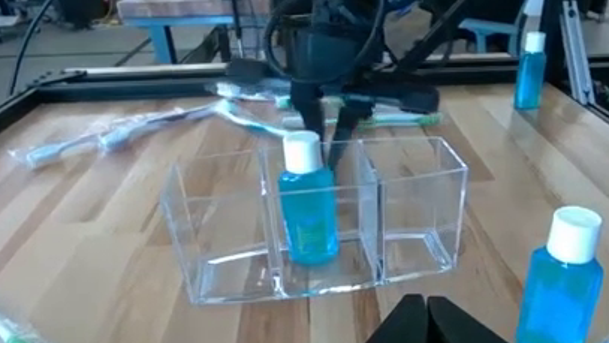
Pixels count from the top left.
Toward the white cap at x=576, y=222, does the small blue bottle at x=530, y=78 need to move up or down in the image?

Down

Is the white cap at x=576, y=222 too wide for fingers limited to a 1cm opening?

Yes

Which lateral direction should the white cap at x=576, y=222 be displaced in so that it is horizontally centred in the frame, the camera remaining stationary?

Left

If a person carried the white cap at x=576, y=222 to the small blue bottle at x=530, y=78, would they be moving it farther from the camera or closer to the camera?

Farther

